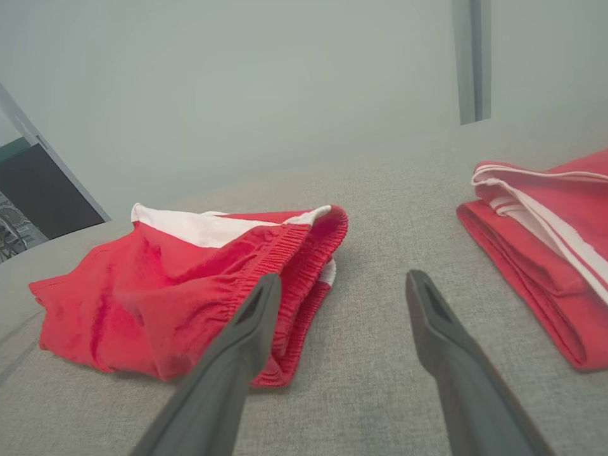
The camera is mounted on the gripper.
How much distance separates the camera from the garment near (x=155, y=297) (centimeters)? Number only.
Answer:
17
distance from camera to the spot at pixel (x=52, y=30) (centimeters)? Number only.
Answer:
68
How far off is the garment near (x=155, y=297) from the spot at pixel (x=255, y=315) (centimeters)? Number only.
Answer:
11
